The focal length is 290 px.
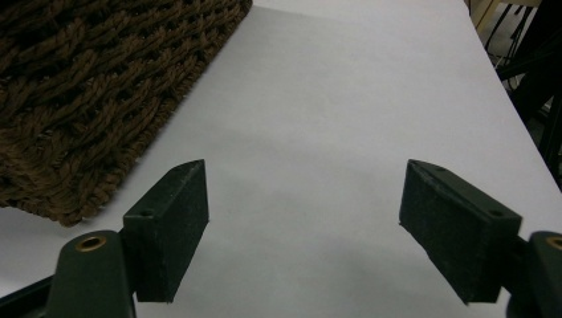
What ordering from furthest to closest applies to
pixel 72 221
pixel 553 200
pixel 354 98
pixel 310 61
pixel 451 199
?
pixel 310 61
pixel 354 98
pixel 553 200
pixel 72 221
pixel 451 199

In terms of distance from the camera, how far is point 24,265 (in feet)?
0.369

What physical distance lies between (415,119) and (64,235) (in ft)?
0.660

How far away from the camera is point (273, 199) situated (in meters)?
0.141

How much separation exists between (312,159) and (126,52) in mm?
104

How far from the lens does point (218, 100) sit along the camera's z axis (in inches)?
7.49

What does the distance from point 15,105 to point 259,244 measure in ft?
0.317

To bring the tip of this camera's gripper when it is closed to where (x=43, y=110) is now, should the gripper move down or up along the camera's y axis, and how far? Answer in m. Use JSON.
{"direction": "up", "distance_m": 0.023}

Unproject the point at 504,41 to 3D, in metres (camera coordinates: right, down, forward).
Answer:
(1.028, -0.538, 1.313)

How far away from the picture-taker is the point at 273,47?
0.794 ft

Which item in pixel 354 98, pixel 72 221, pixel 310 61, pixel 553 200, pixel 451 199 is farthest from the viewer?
pixel 310 61

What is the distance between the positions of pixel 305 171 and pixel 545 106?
1388mm

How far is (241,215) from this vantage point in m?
0.134

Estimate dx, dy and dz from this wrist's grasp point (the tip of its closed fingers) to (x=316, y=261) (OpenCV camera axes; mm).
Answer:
(6, 37, 9)

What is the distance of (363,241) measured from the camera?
0.129 meters

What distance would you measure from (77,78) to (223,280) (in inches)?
3.70

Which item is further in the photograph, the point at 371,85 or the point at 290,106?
the point at 371,85

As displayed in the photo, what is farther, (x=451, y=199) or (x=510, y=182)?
(x=510, y=182)

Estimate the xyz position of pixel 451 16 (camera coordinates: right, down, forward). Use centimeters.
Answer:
(18.6, -15.5, 31.2)

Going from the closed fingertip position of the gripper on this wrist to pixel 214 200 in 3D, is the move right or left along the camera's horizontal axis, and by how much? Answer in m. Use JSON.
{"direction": "left", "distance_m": 0.041}

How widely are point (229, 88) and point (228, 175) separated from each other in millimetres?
77

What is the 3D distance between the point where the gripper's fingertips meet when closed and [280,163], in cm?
4.5

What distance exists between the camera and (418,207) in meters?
0.088

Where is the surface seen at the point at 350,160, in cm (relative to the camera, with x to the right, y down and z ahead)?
(3.9, 0.1, 16.1)

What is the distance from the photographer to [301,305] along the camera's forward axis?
0.359 ft

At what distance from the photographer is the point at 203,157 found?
156 millimetres

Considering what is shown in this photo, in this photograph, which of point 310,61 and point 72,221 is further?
point 310,61
